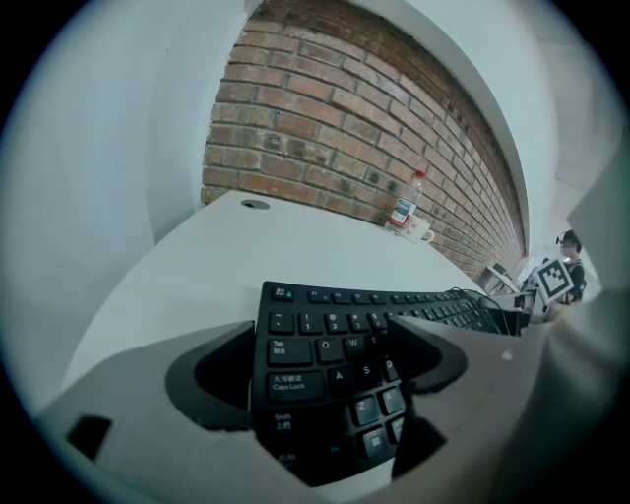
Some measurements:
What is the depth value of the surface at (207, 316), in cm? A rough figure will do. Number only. 10
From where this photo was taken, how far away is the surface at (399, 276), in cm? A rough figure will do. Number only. 25
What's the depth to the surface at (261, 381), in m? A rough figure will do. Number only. 0.06
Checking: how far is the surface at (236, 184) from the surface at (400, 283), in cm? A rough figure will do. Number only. 46
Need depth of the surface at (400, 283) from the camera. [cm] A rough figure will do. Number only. 23
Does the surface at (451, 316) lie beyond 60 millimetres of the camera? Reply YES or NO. YES.
